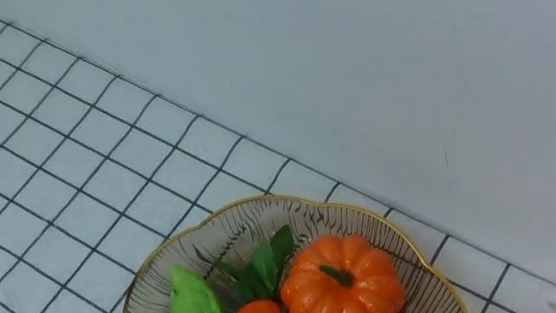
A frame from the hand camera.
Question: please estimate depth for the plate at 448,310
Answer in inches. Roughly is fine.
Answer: The plate at 448,310 sits about 21 inches away.

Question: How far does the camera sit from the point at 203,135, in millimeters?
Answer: Depth: 698 millimeters.

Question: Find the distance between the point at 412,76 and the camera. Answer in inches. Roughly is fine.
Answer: Roughly 18 inches.

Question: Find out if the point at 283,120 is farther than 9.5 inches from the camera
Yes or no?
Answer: Yes.

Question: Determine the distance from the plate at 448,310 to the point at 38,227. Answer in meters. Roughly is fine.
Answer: Close to 0.35 meters.

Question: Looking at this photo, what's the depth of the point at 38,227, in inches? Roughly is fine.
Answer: It's roughly 26 inches from the lens.

